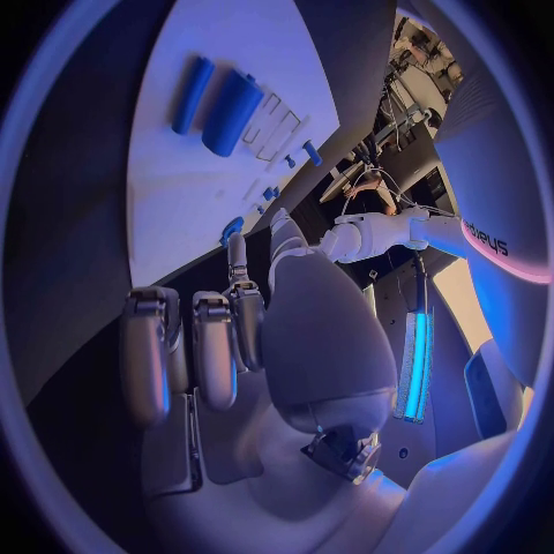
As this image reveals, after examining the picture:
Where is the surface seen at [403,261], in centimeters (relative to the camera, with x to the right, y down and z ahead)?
(250.2, -22.0, 235.0)

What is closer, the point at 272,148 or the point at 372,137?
the point at 272,148

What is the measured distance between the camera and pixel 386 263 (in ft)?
8.401

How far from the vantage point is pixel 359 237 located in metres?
0.369

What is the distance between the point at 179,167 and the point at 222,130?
61 mm

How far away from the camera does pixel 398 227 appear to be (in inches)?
14.77

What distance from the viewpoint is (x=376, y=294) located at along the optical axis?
2508 millimetres

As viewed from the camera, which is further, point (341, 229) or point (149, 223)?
point (341, 229)

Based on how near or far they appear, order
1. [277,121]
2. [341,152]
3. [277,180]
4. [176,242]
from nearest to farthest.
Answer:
[277,121] < [176,242] < [277,180] < [341,152]

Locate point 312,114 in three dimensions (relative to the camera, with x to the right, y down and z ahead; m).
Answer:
(0.065, -0.212, 0.199)

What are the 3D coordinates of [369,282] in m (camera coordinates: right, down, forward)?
(1.999, 0.106, 2.827)

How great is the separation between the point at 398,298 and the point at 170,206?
2823 millimetres

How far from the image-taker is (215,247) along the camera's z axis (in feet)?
1.357

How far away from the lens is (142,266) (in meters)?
0.202

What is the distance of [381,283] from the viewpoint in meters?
2.584

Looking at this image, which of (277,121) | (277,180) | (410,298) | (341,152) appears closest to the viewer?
(277,121)

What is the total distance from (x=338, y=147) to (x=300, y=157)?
0.835ft

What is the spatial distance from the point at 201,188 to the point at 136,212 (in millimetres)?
88

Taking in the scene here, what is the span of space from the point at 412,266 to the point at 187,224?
3.217 metres

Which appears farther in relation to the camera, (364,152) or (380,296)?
(380,296)

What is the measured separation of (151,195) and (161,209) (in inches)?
1.07

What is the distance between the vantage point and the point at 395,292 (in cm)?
212.7

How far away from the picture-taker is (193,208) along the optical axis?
20.5 centimetres
